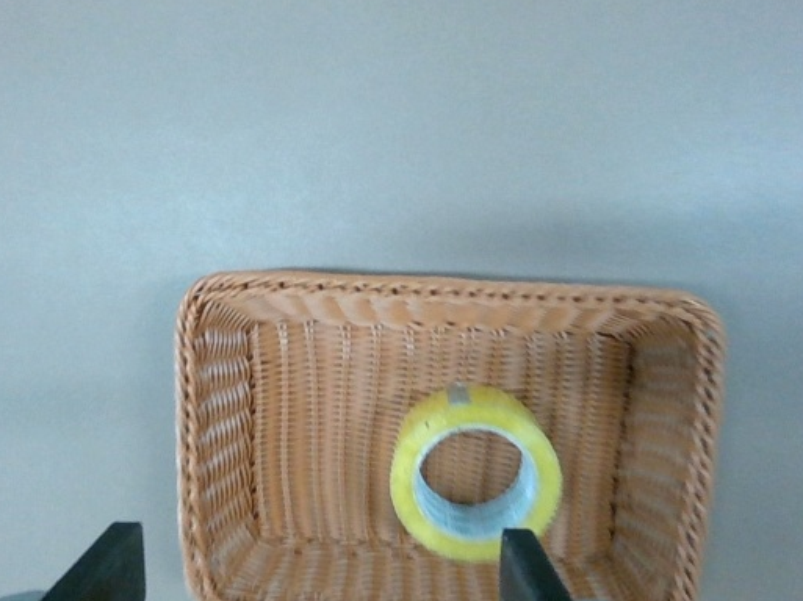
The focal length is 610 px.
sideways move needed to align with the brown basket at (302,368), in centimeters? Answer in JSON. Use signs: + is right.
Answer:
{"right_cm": -3.4}
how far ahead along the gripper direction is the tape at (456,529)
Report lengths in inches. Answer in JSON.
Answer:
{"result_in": 9.7}
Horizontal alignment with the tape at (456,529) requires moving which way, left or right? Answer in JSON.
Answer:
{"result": "right"}
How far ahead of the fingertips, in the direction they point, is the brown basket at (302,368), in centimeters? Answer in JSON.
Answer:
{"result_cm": 28.8}
